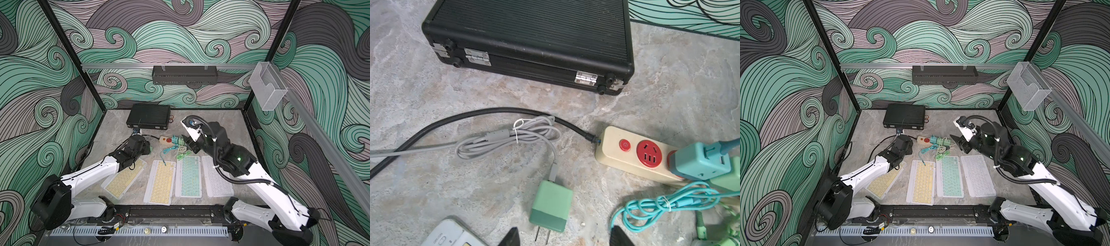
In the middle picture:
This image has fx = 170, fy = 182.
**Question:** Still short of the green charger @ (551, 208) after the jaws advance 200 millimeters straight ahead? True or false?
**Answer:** False

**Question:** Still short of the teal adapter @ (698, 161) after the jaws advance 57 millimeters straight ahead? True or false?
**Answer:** True

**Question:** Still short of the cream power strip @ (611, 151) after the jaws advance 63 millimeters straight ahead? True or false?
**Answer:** True

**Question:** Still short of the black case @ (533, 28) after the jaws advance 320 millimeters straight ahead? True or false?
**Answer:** False

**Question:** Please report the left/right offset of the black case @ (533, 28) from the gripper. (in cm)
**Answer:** 4.6 to the left

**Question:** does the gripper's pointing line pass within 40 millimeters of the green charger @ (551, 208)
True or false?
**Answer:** False

